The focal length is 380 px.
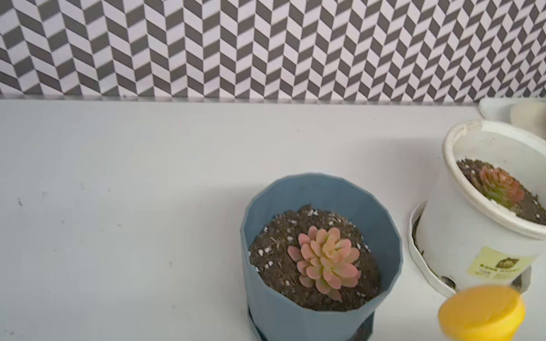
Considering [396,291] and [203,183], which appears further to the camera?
[203,183]

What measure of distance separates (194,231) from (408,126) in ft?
1.425

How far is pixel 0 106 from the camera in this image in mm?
569

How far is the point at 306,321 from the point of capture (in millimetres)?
305

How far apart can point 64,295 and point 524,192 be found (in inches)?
20.51

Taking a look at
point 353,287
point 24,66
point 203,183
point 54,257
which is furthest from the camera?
point 24,66

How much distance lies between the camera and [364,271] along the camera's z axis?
35.3cm

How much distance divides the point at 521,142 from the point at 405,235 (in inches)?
7.15

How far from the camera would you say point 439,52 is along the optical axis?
2.297ft

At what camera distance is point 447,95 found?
2.539ft

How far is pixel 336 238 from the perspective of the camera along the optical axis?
35.4 centimetres

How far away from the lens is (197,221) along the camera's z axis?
1.578 ft

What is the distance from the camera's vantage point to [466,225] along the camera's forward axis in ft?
1.312

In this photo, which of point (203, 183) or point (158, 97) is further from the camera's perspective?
point (158, 97)

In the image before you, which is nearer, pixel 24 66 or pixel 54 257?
pixel 54 257

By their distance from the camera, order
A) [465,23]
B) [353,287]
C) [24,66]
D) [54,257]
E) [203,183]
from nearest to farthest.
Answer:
[353,287]
[54,257]
[203,183]
[24,66]
[465,23]

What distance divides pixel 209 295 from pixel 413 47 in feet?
1.767

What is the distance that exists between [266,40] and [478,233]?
41.4cm

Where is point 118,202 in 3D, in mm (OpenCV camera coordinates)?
(-186, 37, 484)

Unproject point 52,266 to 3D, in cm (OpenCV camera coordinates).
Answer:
(-22.7, 9.3, 41.7)

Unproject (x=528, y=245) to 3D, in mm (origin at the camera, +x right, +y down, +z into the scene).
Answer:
(265, 73, 380)

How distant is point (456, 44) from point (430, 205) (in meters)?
0.391

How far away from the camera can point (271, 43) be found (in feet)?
2.060
